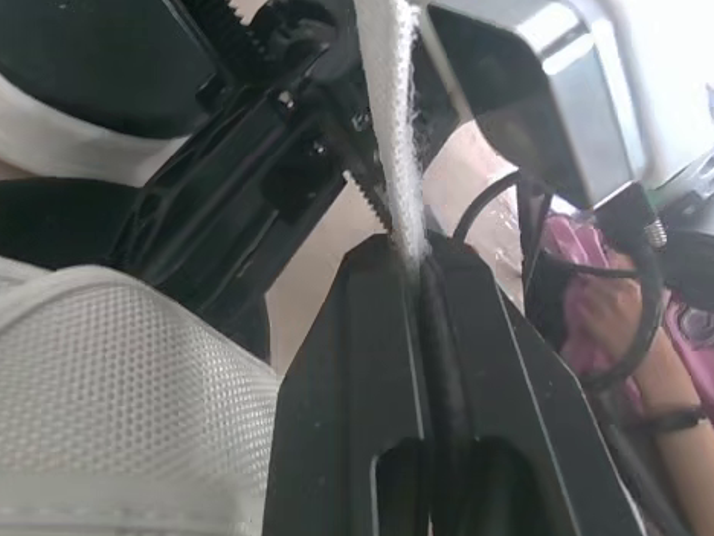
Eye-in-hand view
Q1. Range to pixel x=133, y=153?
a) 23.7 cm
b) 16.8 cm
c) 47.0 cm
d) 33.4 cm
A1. b) 16.8 cm

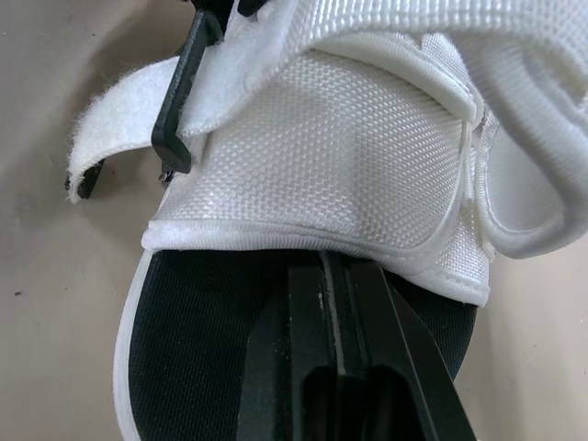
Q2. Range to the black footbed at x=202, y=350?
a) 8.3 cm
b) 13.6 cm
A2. a) 8.3 cm

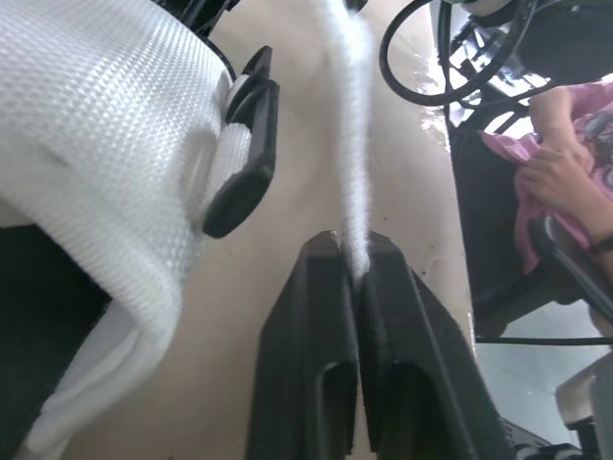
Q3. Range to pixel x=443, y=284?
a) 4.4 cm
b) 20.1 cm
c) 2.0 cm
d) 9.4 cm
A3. b) 20.1 cm

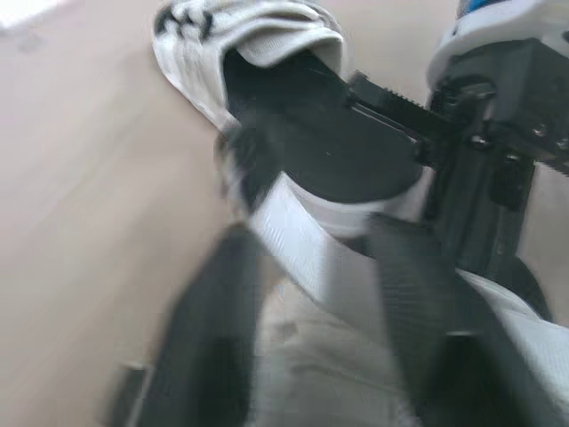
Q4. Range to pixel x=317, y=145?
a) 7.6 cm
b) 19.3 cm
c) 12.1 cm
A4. b) 19.3 cm

